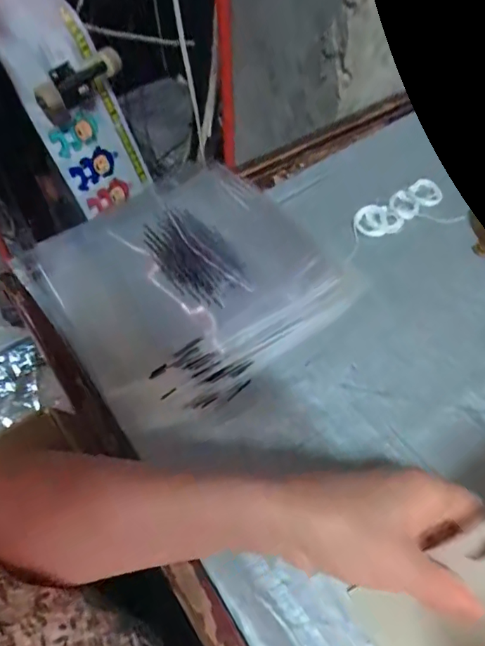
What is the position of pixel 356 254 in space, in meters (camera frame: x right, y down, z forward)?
(0.118, -0.071, 0.511)

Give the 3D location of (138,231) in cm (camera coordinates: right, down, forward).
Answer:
(-10.9, -9.6, 51.9)

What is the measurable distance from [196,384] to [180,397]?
17 millimetres

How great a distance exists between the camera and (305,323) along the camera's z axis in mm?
449

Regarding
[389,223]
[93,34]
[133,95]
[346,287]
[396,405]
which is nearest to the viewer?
[396,405]

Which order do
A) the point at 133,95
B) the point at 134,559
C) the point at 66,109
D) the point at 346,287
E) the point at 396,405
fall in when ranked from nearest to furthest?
the point at 134,559, the point at 396,405, the point at 346,287, the point at 66,109, the point at 133,95

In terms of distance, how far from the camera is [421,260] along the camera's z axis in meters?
0.514

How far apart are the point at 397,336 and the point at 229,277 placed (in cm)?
16.6

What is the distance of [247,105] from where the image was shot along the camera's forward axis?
89.4 cm

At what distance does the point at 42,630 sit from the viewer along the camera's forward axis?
23.7 centimetres

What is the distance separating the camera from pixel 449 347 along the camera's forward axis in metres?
0.447

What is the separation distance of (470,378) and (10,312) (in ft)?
3.401

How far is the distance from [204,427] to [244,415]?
3.4 cm

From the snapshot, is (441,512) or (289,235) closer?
(441,512)

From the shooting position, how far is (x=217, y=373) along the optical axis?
415 mm

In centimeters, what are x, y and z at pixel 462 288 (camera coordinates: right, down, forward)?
(21.9, -3.5, 49.2)

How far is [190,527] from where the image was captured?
27.1 cm

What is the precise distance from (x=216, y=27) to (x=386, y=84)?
38.7cm

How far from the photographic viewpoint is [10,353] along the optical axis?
1.169m

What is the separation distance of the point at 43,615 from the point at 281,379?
0.798 feet

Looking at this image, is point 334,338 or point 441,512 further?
point 334,338

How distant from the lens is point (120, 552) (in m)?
0.282

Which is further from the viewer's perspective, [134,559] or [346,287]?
[346,287]
